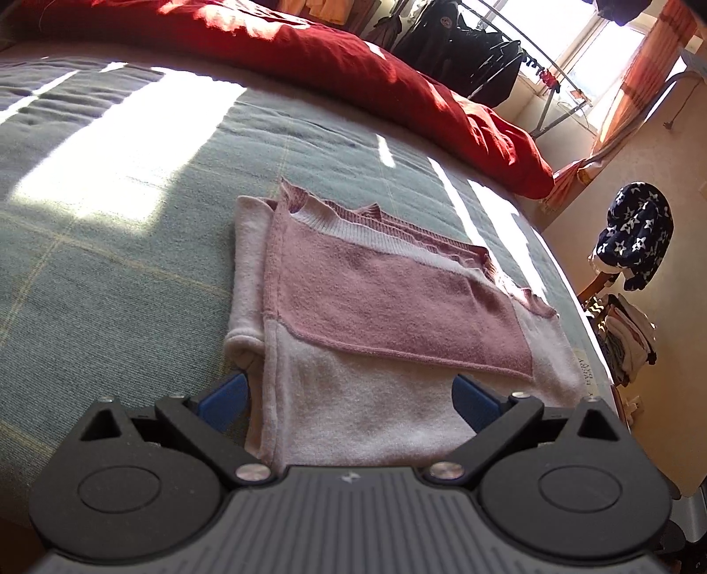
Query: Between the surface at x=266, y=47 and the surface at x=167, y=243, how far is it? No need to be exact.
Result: 583 mm
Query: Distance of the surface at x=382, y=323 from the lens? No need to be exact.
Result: 257 mm
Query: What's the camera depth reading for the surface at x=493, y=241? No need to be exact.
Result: 560 mm
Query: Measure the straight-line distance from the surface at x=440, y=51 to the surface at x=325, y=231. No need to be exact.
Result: 1478 mm
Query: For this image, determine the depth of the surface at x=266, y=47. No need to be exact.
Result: 533 mm
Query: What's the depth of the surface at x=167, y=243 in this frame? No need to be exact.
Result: 225 mm
